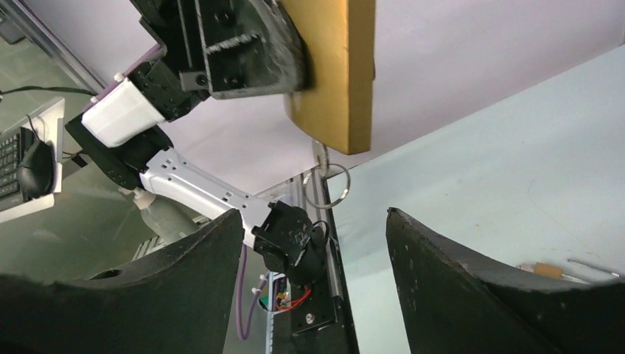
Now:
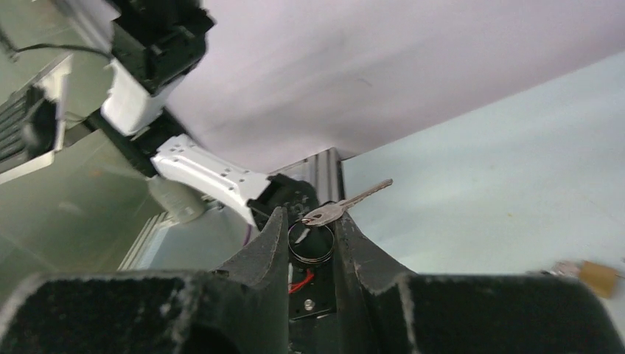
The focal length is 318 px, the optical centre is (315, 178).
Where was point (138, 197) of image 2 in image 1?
[118, 217]
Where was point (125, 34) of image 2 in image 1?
moved
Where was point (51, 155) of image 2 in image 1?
[52, 197]
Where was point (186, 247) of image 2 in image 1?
hidden
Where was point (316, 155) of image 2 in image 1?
[301, 175]
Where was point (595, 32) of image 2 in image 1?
[537, 56]
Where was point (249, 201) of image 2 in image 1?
[254, 229]
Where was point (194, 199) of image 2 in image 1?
[187, 223]
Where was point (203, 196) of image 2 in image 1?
[195, 218]
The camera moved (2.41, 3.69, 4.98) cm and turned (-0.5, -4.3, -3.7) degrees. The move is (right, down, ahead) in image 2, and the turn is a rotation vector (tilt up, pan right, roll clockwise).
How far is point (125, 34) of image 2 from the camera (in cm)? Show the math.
Same point in image 1: it moved, so can't triangulate
Depth by eye ~ 26.4 cm
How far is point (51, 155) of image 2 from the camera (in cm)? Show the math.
Same point in image 1: (52, 197)
Lens distortion: small
Without the rotation = (52, 197) rotated by (0.5, 4.3, 3.7) degrees = (89, 178)
Shift in x = 89 - 51 = 38 px
Pixels from centre = 89 - 315 = -226 px
Depth = (focal length * move right - pixels from centre * move ahead) / shift = (318 * 2.41 - (-226) * 4.98) / 38 = (766.38 - (-1125.48)) / 38 = 1891.86 / 38 = 49.8 cm
